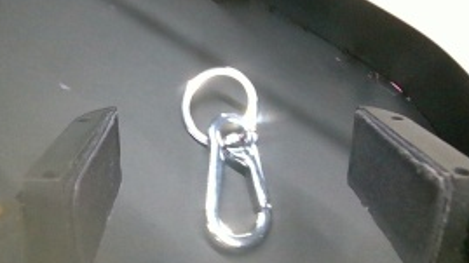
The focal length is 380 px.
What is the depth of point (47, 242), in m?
0.067
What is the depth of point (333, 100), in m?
0.156
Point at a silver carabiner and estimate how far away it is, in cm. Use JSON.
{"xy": [234, 148], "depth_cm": 14.4}
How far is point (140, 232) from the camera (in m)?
0.131
